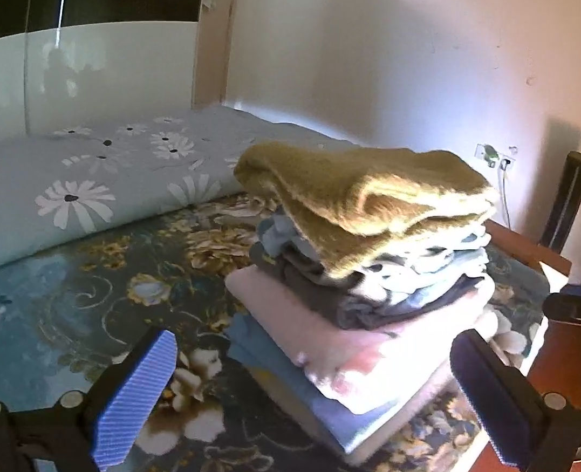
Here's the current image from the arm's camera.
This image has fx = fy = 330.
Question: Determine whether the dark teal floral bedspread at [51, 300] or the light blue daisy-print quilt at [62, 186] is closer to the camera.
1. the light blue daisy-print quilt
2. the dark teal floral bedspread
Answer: 2.

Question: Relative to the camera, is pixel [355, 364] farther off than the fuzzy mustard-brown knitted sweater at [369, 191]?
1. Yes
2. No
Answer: 1.

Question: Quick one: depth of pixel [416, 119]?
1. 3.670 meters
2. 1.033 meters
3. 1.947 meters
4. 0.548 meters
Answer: 3.

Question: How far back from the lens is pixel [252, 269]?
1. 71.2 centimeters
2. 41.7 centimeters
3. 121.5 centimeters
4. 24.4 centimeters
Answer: 2.

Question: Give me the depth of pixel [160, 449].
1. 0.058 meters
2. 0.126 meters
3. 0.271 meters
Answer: 3.

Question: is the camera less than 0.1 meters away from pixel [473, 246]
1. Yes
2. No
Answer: 2.

